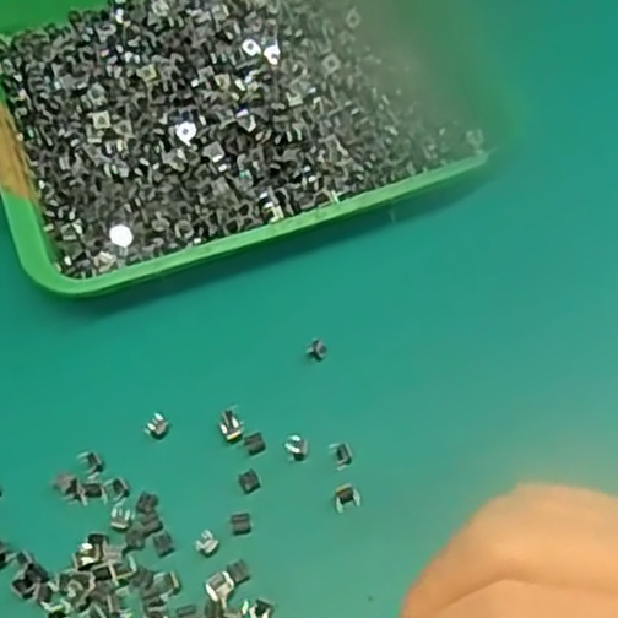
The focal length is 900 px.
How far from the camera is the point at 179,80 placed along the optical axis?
0.387 meters

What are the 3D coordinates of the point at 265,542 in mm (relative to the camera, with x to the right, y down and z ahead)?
(-15, 80, 304)

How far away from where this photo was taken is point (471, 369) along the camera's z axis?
35.3 centimetres

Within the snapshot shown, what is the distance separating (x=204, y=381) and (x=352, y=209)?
3.60 inches

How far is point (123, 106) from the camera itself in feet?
1.253

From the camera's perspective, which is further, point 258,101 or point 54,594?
point 258,101

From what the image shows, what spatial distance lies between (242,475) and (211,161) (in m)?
0.130

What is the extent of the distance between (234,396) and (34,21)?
212 millimetres

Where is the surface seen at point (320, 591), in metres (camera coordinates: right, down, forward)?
(0.004, 0.095, 0.297)

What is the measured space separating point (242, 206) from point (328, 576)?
0.146 metres

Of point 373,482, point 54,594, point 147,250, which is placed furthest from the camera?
point 147,250

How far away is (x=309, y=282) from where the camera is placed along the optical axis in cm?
35.3

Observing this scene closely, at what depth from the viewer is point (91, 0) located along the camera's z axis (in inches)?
16.73

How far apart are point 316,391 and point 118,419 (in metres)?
0.074

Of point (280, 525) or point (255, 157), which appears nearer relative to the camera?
point (280, 525)

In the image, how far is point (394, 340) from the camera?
35.2 cm

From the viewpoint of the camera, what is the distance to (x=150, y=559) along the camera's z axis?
297mm

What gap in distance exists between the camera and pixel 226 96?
38.0cm

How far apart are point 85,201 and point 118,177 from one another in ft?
0.055

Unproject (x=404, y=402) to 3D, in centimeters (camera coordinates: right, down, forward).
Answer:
(3.6, 3.6, 34.1)

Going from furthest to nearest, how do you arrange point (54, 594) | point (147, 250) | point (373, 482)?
point (147, 250) → point (373, 482) → point (54, 594)

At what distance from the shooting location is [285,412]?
0.328 m

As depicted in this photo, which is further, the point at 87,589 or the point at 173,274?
the point at 173,274
